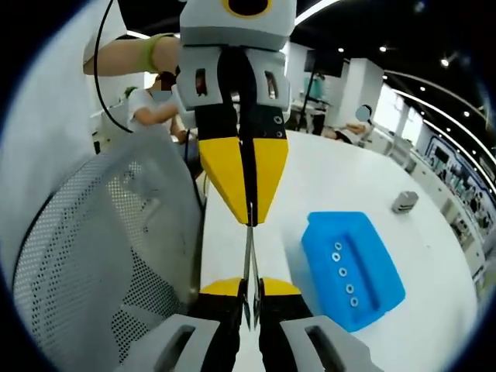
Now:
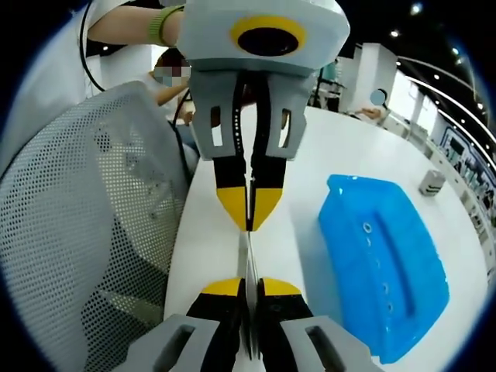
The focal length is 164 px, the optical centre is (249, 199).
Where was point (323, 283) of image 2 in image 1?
[305, 285]
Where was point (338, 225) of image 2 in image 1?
[314, 248]
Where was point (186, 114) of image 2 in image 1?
[180, 132]
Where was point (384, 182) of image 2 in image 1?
[353, 213]
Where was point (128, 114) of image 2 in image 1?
[153, 156]
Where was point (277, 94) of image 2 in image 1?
moved
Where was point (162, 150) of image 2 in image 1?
[181, 188]
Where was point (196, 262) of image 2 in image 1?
[218, 275]
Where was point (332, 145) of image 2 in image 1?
[314, 175]
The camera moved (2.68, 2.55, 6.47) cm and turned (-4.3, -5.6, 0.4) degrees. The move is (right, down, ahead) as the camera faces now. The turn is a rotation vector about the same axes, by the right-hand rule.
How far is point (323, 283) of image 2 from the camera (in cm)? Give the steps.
Same point in image 1: (305, 285)
Lens distortion: too large to triangulate
Depth ≈ 11.9 cm
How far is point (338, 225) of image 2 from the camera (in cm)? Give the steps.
Same point in image 1: (314, 248)
Lens distortion: too large to triangulate
Depth ≈ 12.6 cm
